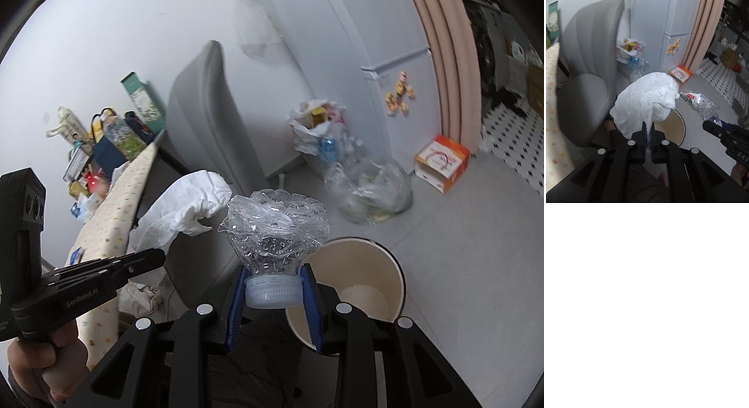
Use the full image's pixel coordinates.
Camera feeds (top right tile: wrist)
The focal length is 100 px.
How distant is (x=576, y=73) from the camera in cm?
51.4

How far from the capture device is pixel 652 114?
10.7 centimetres

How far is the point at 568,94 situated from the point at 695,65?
52.06 inches

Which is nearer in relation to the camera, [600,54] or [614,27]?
[614,27]

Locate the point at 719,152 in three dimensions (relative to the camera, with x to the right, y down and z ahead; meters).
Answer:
(0.788, 0.563, 0.719)

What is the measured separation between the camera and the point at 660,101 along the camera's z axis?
0.11 m

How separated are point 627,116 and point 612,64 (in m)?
0.29

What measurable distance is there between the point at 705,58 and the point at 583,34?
6.953 ft

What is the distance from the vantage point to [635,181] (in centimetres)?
22.4

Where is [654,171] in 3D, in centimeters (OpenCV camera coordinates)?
(6.2, 58.6, 64.2)

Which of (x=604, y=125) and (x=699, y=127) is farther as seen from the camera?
(x=699, y=127)

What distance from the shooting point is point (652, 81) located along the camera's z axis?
136 mm

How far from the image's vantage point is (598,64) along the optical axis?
0.46 meters

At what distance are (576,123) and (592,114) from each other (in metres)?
0.11

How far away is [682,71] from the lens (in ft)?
3.63

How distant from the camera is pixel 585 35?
353 millimetres
